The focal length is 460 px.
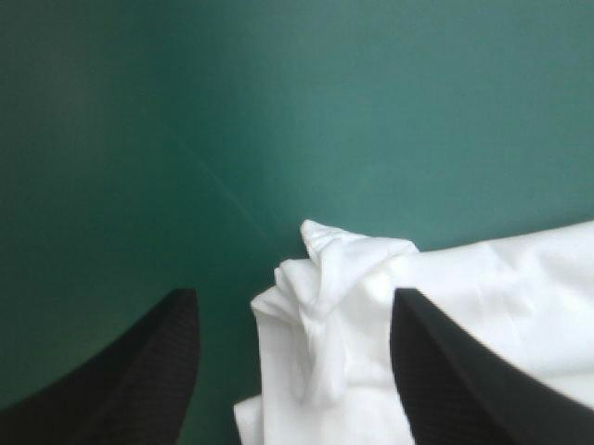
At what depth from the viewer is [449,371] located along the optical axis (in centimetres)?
8.1

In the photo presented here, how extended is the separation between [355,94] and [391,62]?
0.026m

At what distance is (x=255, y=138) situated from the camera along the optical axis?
25.2 centimetres

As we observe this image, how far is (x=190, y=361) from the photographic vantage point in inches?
4.33

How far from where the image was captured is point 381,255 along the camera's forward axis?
0.225 m

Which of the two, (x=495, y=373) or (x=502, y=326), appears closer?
(x=495, y=373)

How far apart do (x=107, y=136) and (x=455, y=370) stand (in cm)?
22.9

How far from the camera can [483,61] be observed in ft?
0.810

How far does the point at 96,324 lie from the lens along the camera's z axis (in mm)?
249

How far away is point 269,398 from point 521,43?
22.5 cm

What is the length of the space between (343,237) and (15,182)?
184 mm

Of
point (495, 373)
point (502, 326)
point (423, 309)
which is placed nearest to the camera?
point (495, 373)

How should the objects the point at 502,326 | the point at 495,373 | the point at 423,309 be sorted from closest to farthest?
the point at 495,373 → the point at 423,309 → the point at 502,326

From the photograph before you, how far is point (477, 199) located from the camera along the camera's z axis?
0.241 meters

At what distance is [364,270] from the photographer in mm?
219

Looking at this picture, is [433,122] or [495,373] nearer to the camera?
[495,373]

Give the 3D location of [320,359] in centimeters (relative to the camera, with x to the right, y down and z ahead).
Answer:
(1.3, 7.3, 21.1)

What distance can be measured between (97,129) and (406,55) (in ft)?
0.573

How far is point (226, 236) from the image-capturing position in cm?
24.8

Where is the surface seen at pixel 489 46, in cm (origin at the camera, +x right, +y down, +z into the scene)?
(10.5, -8.2, 24.7)

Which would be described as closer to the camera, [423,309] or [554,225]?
[423,309]

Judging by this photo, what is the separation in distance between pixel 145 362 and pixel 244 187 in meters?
0.171

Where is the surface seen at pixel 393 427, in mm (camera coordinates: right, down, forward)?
(47, 107, 216)
